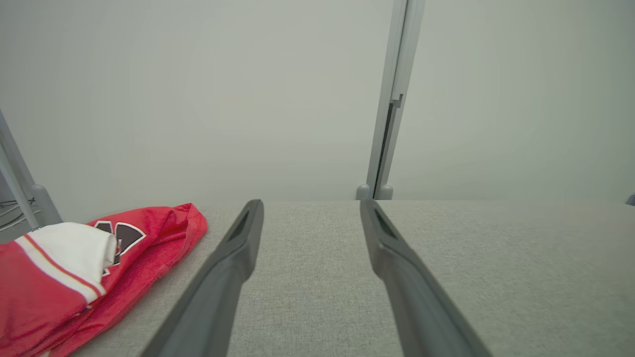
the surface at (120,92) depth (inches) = 22.4
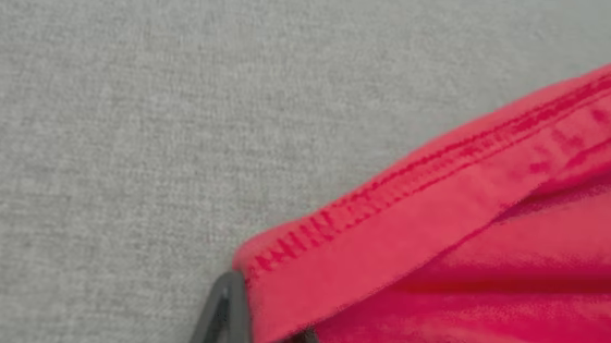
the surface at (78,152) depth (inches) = 4.7
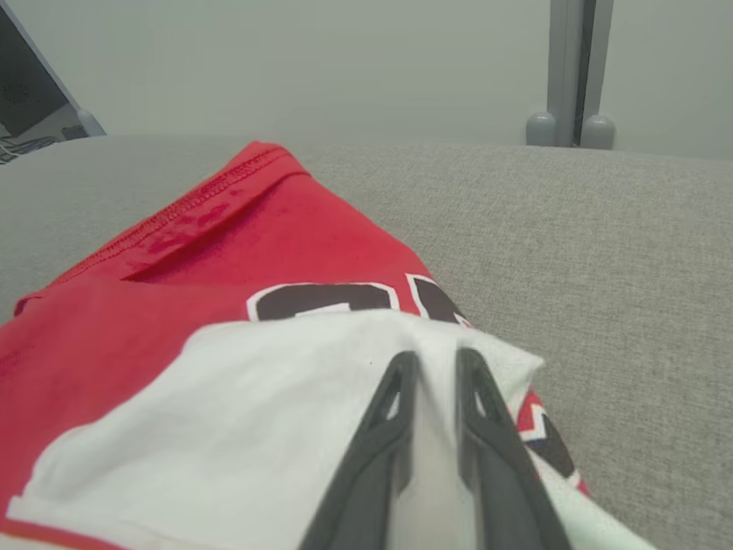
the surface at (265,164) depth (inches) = 7.8
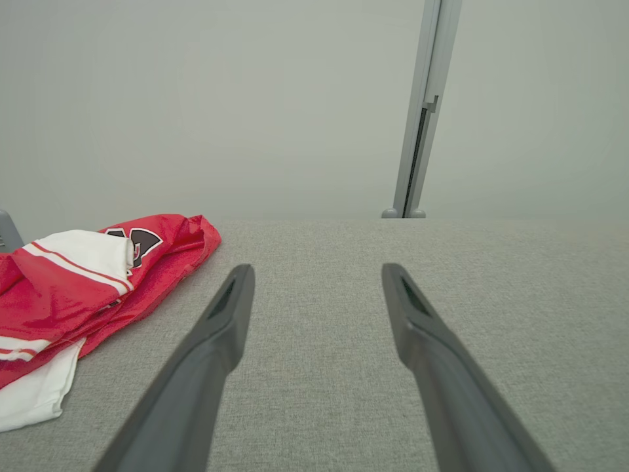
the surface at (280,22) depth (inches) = 24.4
